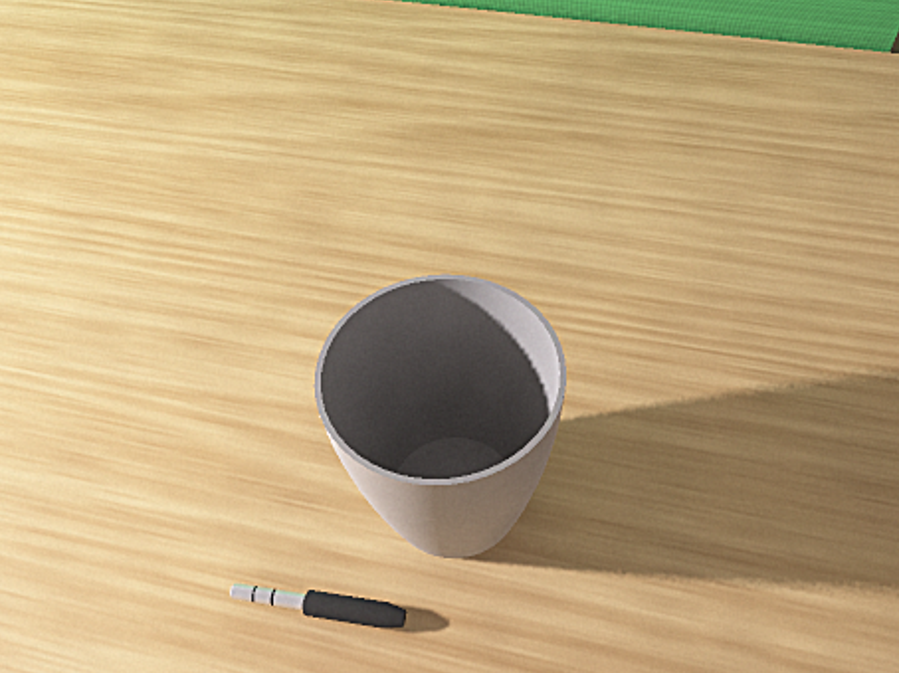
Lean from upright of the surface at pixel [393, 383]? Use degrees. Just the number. 9
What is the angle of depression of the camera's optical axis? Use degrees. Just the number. 54
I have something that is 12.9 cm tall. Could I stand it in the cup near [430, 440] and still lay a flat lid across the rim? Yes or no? No.
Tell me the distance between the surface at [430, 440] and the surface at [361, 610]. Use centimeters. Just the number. 7.8
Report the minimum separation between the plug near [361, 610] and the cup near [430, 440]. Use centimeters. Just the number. 2.3
